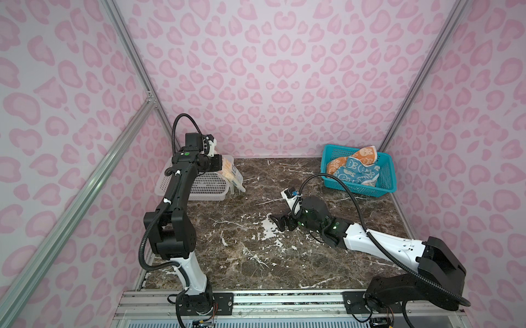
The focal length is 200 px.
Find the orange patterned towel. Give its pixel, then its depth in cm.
(366, 155), 109.1 cm
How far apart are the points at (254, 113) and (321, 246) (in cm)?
71.5
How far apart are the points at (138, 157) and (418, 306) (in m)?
1.243
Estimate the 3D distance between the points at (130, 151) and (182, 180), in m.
0.440
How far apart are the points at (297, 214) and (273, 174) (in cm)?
47.9
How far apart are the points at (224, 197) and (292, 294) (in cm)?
53.1
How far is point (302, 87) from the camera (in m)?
0.950
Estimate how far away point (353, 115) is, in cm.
105.7
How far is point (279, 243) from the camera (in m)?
0.898
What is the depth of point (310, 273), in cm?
81.8
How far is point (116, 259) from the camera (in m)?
0.751
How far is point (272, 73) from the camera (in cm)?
90.8
